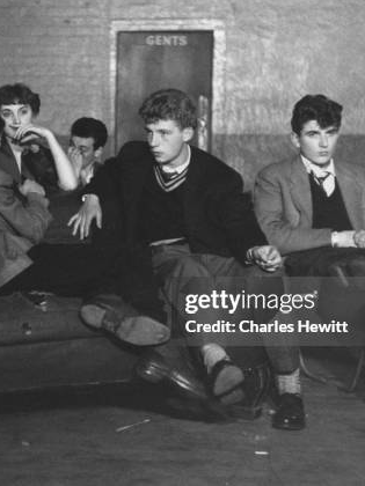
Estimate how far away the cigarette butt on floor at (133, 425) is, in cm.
438.5
